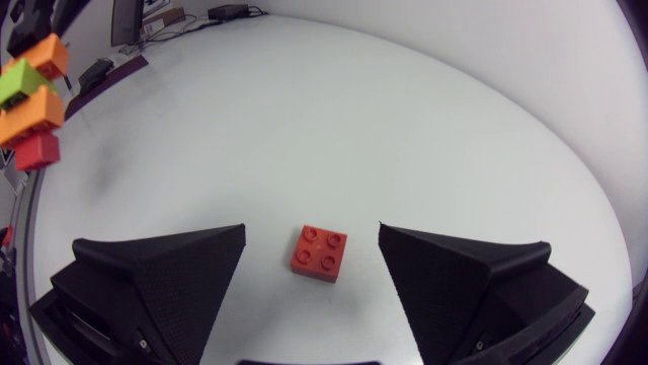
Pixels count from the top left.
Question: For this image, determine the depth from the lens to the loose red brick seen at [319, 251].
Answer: Seen from the camera, the loose red brick seen at [319, 251] lies at a depth of 5.7 in.

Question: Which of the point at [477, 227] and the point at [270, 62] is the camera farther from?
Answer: Of the point at [477, 227] and the point at [270, 62], the more remote from the camera is the point at [270, 62].

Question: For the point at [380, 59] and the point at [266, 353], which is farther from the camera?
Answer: Of the point at [380, 59] and the point at [266, 353], the camera is farther from the point at [380, 59].

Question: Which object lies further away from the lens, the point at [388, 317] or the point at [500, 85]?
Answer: Between the point at [500, 85] and the point at [388, 317], the one that lies farther from the camera is the point at [500, 85].

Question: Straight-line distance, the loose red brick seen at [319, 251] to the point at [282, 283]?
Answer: The estimated distance from the point at [282, 283] to the loose red brick seen at [319, 251] is 1.4 in.

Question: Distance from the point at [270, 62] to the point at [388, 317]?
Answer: The Euclidean distance from the point at [388, 317] to the point at [270, 62] measures 17.0 in.

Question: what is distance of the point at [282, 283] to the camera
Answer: The point at [282, 283] appears at a camera distance of 5.8 in.

